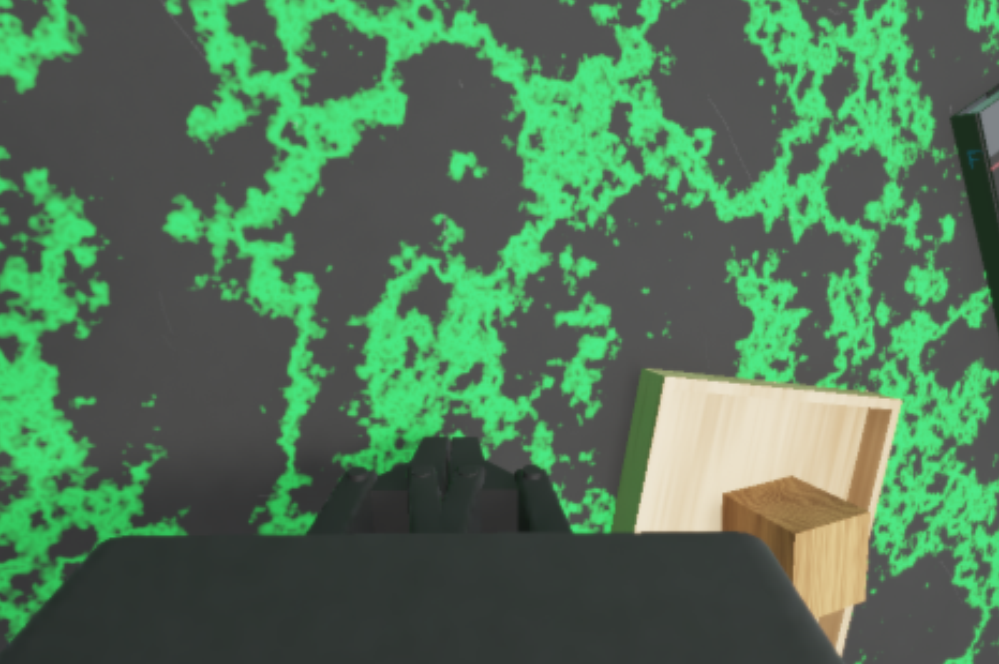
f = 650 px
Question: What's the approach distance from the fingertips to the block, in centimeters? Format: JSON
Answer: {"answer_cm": 1.6}

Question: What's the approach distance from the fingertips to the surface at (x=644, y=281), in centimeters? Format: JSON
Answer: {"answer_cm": 4.5}

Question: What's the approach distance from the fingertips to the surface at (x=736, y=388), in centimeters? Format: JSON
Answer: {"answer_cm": 3.9}

